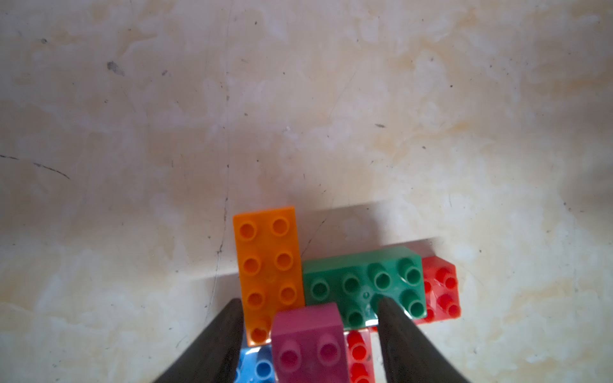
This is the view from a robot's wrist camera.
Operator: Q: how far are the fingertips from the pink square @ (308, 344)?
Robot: 12 millimeters.
